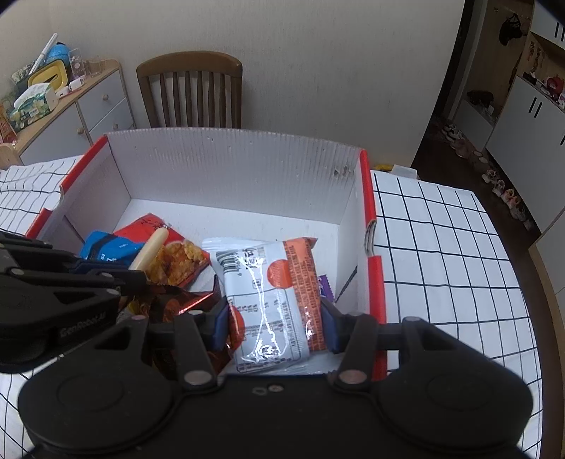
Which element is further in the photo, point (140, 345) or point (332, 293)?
point (332, 293)

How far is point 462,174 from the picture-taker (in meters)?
1.683

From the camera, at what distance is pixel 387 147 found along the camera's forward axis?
1.055 meters

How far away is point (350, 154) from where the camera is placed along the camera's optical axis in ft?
0.732

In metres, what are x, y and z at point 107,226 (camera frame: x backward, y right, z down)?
(-0.269, -0.204, -0.017)

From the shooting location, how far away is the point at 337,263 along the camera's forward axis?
0.878 ft

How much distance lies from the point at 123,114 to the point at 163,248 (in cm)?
97.7

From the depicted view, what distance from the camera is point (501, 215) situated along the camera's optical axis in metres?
1.438

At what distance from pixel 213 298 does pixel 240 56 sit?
0.927 meters

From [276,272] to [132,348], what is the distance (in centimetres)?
8.6

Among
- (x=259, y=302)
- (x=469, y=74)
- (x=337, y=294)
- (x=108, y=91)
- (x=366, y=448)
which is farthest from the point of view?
(x=469, y=74)

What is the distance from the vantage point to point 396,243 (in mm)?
293

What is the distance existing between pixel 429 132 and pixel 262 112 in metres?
1.886

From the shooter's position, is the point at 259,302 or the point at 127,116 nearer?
the point at 259,302

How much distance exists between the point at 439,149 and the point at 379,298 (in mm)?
2345

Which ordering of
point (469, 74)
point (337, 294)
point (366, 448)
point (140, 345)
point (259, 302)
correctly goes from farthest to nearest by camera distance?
point (469, 74)
point (337, 294)
point (259, 302)
point (140, 345)
point (366, 448)

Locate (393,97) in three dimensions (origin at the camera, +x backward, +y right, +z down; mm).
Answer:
(-854, 459, -565)

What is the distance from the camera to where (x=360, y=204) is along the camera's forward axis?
0.200 m

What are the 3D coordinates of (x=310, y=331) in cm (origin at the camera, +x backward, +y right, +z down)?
(-12.2, 1.6, 4.4)

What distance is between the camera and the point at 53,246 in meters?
0.180

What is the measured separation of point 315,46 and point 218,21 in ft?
1.146

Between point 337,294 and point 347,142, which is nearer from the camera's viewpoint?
point 337,294

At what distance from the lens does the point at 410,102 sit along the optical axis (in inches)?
33.73
